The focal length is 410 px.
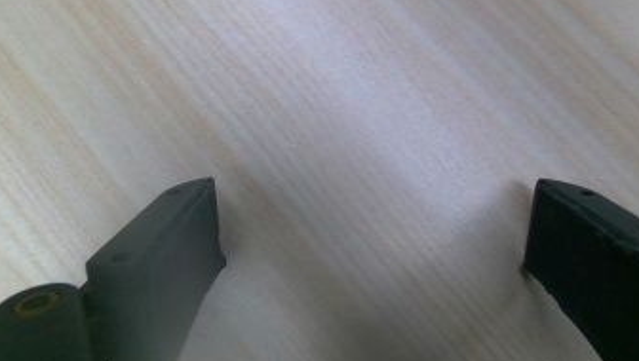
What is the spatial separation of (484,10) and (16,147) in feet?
0.414

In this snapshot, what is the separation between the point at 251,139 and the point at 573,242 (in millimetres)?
75

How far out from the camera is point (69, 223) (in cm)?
10.8

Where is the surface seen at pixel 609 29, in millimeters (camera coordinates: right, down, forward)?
(75, -39, 103)

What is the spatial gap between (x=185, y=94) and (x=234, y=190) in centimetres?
2.8

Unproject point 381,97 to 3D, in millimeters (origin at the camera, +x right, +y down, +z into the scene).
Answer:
(16, -21, 105)

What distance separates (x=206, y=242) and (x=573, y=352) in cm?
9.3

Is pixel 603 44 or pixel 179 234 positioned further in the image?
pixel 603 44

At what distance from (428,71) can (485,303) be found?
60 millimetres

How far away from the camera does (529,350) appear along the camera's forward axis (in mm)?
101

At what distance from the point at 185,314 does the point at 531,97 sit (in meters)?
0.095

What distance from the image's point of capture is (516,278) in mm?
102

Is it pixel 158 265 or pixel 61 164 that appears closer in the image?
pixel 158 265

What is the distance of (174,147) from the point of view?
0.352 ft

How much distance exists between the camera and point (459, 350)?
10.2 cm

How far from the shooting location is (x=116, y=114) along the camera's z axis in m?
0.108

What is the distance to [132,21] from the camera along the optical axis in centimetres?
10.9

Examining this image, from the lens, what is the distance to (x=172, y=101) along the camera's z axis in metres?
0.108

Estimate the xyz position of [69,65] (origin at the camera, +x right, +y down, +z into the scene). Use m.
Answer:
(-0.065, -0.030, 0.109)

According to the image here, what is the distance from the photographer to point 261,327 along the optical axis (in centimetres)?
10.4
